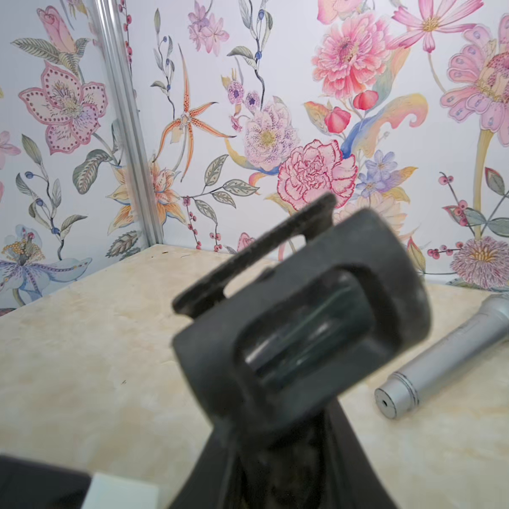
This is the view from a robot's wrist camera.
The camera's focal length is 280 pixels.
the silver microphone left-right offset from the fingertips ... right by 0.177 meters
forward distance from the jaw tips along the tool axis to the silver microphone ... 0.153 meters
